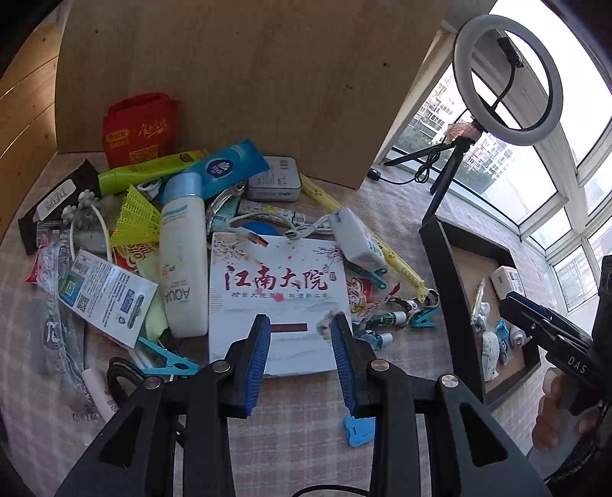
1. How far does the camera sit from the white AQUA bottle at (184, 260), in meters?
roughly 0.16 meters
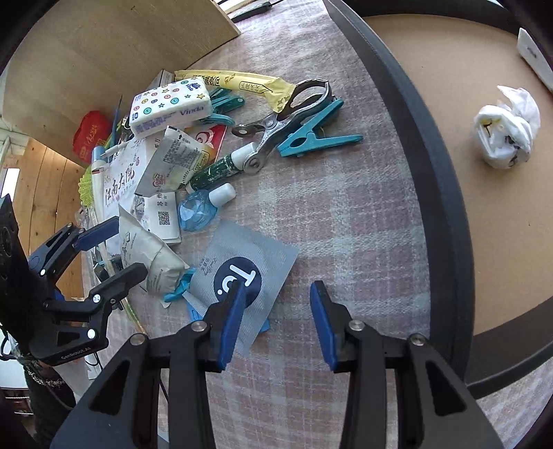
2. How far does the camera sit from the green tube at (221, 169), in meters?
roughly 0.15 meters
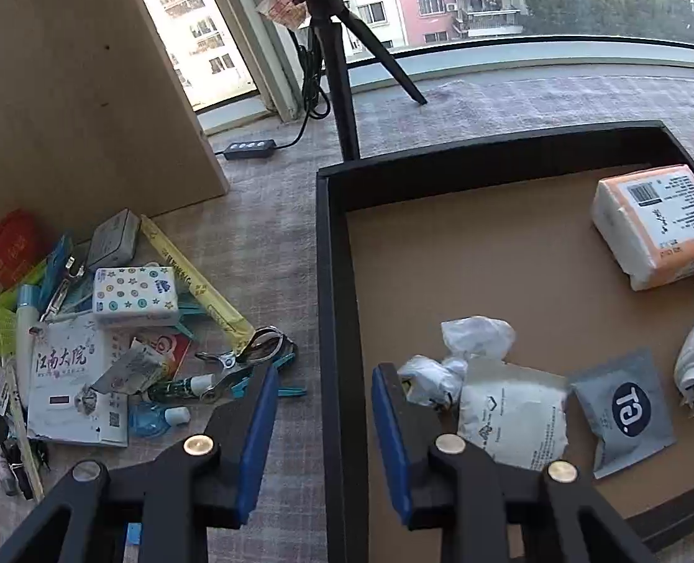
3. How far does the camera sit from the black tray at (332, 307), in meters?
roughly 0.24 meters
